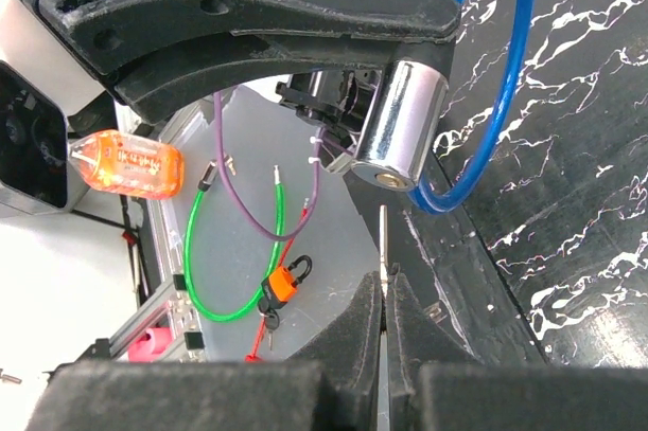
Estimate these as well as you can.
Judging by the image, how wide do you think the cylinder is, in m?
0.023 meters
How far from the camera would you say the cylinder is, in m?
0.154 meters
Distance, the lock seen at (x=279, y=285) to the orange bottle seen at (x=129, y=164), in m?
0.377 meters
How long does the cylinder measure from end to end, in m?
0.044 meters
